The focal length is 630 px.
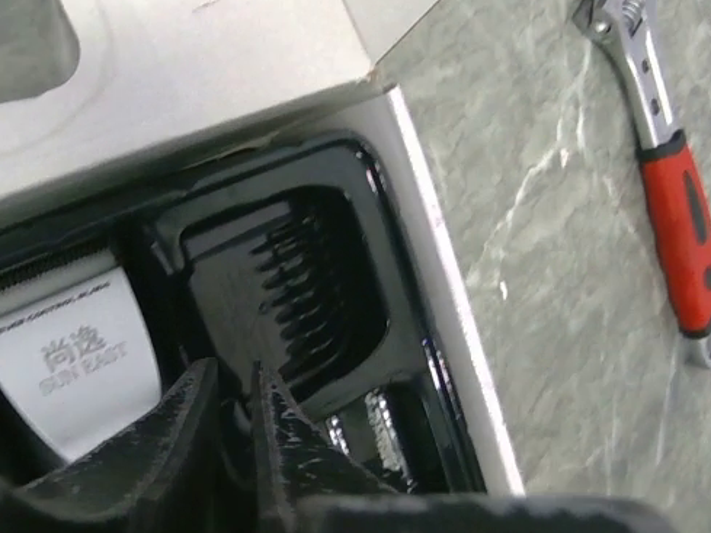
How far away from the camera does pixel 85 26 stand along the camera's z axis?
0.128m

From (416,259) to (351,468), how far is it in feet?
0.343

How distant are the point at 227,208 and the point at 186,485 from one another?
0.254 ft

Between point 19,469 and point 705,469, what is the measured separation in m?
0.392

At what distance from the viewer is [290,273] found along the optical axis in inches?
6.42

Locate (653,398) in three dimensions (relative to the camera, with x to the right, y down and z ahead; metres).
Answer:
(0.158, 0.072, 0.359)

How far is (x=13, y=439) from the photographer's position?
0.415ft

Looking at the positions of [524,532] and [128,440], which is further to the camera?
[128,440]

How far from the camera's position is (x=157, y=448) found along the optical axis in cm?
8.6

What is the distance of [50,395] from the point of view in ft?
0.439

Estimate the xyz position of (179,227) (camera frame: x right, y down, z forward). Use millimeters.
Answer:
(-42, -9, 145)

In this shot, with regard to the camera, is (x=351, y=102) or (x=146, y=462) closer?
(x=146, y=462)

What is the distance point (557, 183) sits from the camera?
312mm

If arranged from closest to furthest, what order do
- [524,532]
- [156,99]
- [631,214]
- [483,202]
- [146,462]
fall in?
1. [524,532]
2. [146,462]
3. [156,99]
4. [483,202]
5. [631,214]

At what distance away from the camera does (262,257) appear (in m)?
0.158

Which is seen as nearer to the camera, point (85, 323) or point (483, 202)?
point (85, 323)

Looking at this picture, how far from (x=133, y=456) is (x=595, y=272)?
288 mm

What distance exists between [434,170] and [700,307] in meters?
0.188

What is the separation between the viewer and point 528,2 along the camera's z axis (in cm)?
30.1

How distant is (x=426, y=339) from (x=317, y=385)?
1.46 inches

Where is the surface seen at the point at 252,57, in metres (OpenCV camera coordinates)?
(-0.025, -0.049, 0.149)

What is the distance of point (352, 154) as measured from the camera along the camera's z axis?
171mm

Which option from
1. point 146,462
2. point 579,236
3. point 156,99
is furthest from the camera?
point 579,236
